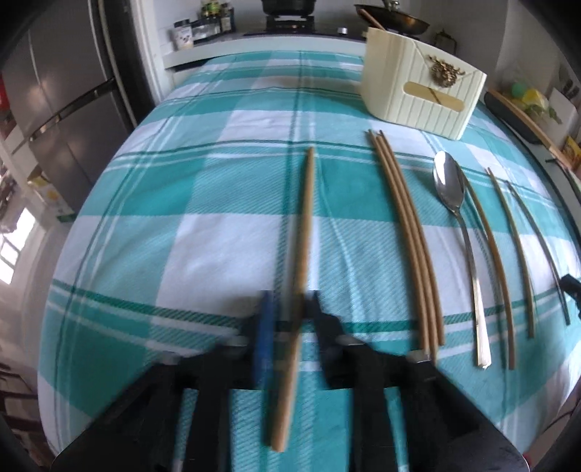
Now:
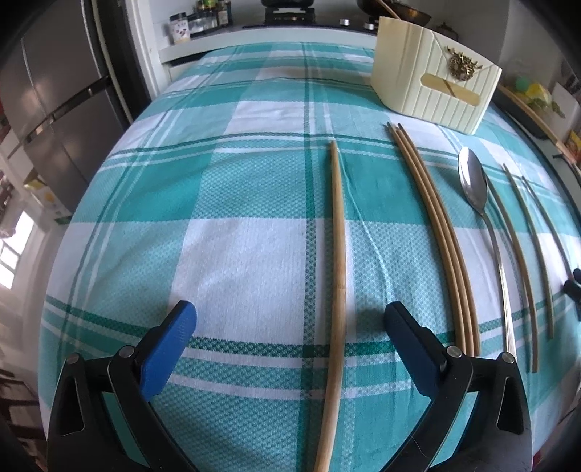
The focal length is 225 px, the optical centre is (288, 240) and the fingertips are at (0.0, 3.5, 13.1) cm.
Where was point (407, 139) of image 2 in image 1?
[385, 145]
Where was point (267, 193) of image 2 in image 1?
[250, 193]
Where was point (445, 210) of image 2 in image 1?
[415, 209]
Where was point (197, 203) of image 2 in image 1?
[190, 200]
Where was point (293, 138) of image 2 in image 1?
[277, 145]
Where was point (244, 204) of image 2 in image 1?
[229, 202]
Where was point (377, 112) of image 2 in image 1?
[361, 120]
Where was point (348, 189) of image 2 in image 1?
[322, 190]
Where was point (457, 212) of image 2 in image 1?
[429, 211]
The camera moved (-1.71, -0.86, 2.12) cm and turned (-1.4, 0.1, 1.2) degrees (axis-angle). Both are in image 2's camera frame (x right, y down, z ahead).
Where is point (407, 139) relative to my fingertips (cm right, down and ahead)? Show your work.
Same point in image 1: (385, 145)
Lens distortion: too large to triangulate
Depth ≈ 19.0 cm
Right of the camera ≈ 12.1 cm
Down from the camera ≈ -10.3 cm
Offset = (right, down, depth) − fingertips = (12.1, -10.3, 19.0) − (0.0, 3.5, 13.1) = (12.1, -13.8, 5.9) cm
Would closing now pinch that exact spot? no
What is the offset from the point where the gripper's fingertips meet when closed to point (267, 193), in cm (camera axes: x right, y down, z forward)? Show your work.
Same point in image 1: (250, 193)
Lens distortion: small
Without the rotation = (250, 193) rotated by (1.4, -0.1, -1.2) degrees = (248, 188)
Parallax in x = 248 − 267 = -19 px
Pixels from centre = 248 − 288 = -40 px
Depth = (focal length × move right − pixels from centre × move ahead) / parallax = (225 × (-1.71) − (-40) × 2.12) / (-19) = (-384.75 − (-84.8)) / (-19) = -299.95 / (-19) = 15.8 cm
Right of the camera = (x − centre x) × depth / focal length = (267 − 288) × 15.8 / 225 = -1.5 cm
Down from the camera = (y − centre y) × depth / focal length = (193 − 240) × 15.8 / 225 = -3.3 cm
Offset = (right, down, depth) − fingertips = (-1.5, -3.3, 15.8) − (0.0, 3.5, 13.1) = (-1.5, -6.8, 2.7) cm
Would closing now pinch that exact spot? no
